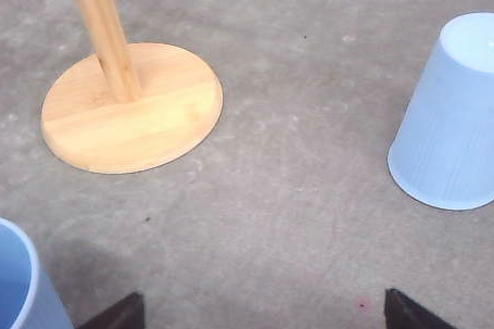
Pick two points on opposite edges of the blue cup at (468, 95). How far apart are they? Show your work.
True size: about 12.7 cm
Endpoints: (435, 206), (493, 14)
Apparent size = sqrt((493 - 435)^2 + (206 - 14)^2) = 201 px
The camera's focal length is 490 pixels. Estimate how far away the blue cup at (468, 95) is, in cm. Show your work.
Depth = focal length * true size / apparent size = 490 * 12.7 / 201 = 31.0 cm
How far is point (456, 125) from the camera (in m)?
0.297
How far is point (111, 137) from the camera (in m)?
0.387
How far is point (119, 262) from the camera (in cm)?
33.0
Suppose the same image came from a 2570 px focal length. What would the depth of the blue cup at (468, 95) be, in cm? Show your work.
Depth = focal length * true size / apparent size = 2570 * 12.7 / 201 = 162.4 cm
